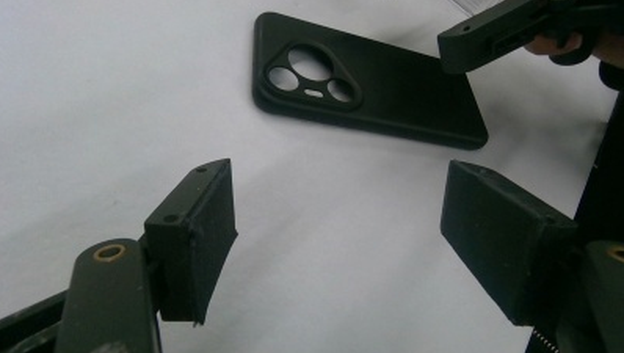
Query: Which is nearer to us in this shot, the spot at pixel (270, 65) or the spot at pixel (425, 16)?
Result: the spot at pixel (270, 65)
Query: As seen in the photo, which lies farther from the camera: the spot at pixel (325, 22) or the spot at pixel (469, 44)?
Result: the spot at pixel (325, 22)
Query: What is the distance between the camera and the spot at pixel (192, 91)?
Result: 7.1 inches
Query: Depth to the spot at pixel (281, 182), please.
Result: 6.8 inches
Query: Report the depth value at the spot at pixel (314, 254).
Result: 6.4 inches
